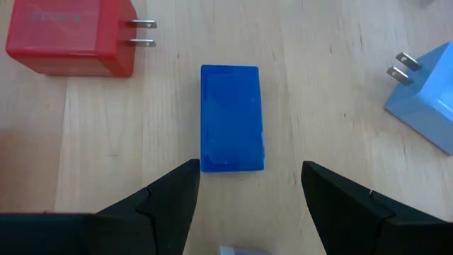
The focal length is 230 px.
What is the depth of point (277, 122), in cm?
14.7
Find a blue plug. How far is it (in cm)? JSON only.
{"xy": [419, 103], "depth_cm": 13.2}
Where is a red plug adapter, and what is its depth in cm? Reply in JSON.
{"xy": [71, 35], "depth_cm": 12.1}
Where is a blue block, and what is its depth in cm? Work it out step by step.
Position in the image: (231, 117)
Edges: (232, 66), (232, 171)
Apparent size = 171 - 66 = 105 px
Real size: about 6.1 cm
Depth = focal length * real size / apparent size = 230 * 6.1 / 105 = 13.4 cm
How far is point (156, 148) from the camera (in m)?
0.138
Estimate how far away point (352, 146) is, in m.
0.147
